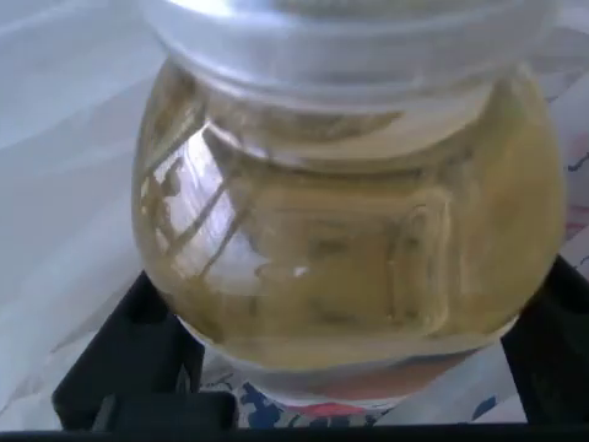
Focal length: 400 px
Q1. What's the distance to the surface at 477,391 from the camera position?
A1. 144 mm

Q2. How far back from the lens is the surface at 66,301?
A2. 168 mm

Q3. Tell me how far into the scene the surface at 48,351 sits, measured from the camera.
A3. 164 mm

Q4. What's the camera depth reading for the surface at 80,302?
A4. 170 mm

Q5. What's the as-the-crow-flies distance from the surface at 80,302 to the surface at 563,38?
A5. 271 mm

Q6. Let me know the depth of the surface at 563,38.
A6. 208 mm

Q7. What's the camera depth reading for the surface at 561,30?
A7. 208 mm

